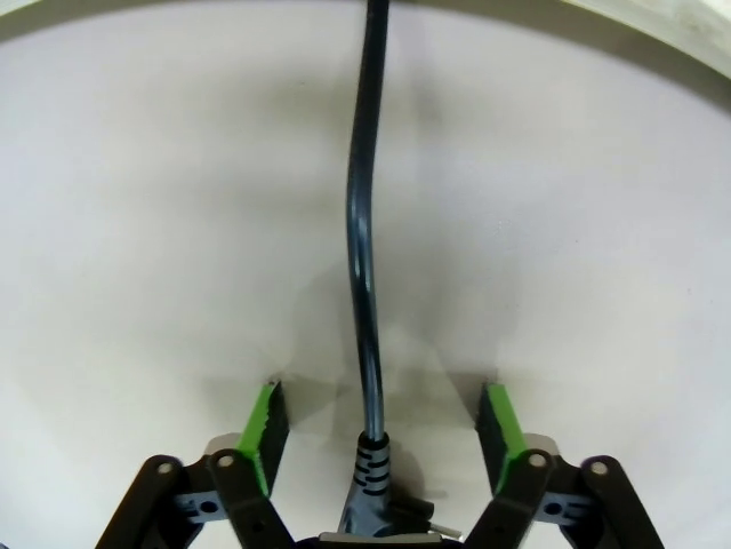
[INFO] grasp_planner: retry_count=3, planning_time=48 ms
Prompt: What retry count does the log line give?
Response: 3

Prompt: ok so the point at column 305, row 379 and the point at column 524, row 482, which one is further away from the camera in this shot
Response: point at column 305, row 379

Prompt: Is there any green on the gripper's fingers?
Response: Yes, there is

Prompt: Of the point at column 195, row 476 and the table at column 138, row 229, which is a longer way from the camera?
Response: table at column 138, row 229

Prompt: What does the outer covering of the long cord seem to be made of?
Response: Plastic or rubber

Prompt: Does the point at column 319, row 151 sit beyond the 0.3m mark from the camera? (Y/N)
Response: N

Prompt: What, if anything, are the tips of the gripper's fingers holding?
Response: Nothing, they are open

